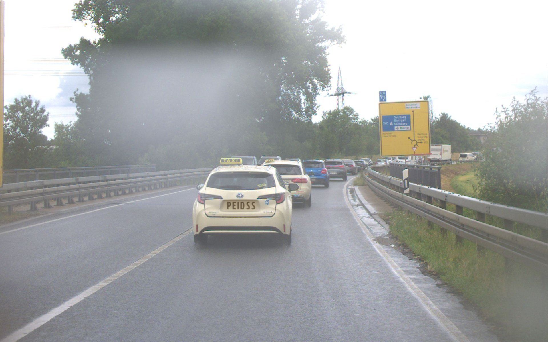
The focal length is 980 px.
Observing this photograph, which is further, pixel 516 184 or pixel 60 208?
pixel 60 208

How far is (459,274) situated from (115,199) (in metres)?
23.4

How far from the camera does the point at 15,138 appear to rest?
11662 millimetres

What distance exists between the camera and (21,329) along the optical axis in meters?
8.84

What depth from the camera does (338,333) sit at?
351 inches

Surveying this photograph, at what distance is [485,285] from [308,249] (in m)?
5.89

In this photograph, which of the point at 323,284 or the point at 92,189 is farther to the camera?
the point at 92,189

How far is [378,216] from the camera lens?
26053mm

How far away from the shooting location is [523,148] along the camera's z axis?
20350mm

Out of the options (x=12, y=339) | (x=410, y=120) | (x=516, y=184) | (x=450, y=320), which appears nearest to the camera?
(x=12, y=339)

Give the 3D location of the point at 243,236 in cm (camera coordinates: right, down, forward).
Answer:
(-48, 117, 1656)

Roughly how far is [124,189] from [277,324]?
29308 mm

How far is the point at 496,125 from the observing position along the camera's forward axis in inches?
798

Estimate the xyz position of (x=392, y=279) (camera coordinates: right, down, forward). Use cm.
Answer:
(159, 146, 1291)

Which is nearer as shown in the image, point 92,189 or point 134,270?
point 134,270

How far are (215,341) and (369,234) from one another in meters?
12.4

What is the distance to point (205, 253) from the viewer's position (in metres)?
16.5

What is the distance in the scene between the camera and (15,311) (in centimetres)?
984

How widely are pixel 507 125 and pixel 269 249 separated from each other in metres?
6.14

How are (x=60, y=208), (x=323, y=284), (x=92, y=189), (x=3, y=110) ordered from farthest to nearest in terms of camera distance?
(x=92, y=189) > (x=60, y=208) > (x=323, y=284) > (x=3, y=110)

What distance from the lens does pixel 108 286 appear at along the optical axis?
465 inches

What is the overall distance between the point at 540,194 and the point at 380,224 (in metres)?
4.43

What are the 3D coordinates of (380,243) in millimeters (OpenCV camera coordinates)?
(2039, 1425, 18402)
